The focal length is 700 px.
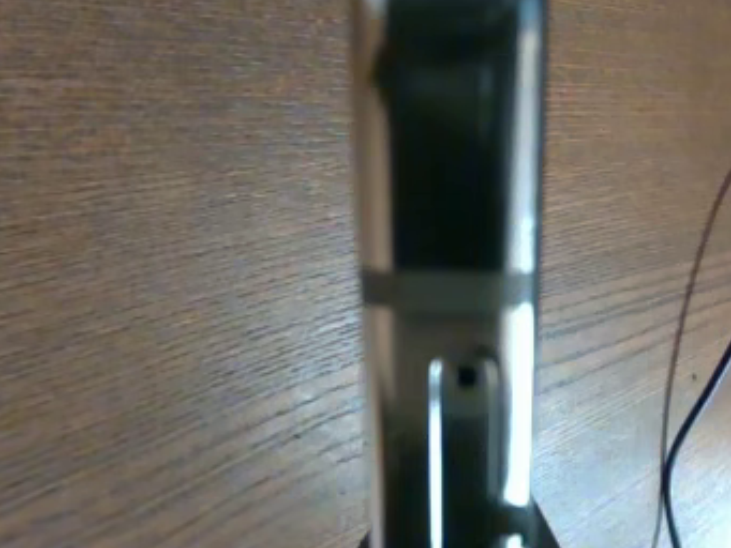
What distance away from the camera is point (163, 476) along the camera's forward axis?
0.17 meters

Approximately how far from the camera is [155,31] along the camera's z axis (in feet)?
0.48

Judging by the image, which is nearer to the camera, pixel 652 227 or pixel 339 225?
pixel 339 225

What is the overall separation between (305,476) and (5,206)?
0.324 ft

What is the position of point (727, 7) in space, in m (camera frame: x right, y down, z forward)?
(0.160, -0.119, 0.287)

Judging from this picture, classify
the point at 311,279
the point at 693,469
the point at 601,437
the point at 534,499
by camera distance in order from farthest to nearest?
the point at 693,469 → the point at 601,437 → the point at 534,499 → the point at 311,279

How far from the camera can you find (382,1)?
5.3 cm

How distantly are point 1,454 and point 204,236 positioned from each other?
0.189 feet

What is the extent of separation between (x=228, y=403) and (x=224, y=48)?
0.268ft

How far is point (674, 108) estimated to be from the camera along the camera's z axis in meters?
0.27

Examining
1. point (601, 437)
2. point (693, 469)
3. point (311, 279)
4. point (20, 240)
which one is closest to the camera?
point (20, 240)

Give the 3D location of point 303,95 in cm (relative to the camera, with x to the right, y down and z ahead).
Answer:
(-1.4, -4.3, 17.0)

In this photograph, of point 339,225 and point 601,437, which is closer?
point 339,225

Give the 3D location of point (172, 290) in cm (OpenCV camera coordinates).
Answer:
(-4.1, 0.3, 16.0)

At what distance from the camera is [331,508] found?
0.655 feet

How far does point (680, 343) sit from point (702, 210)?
6.4 cm

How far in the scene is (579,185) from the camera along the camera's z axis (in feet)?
0.80

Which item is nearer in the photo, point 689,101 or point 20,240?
point 20,240

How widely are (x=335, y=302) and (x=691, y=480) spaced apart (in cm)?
26.6

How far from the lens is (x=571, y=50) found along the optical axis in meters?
0.23

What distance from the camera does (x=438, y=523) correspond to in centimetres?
6.1

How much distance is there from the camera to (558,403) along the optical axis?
0.849ft

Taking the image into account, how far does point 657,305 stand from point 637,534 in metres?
0.12
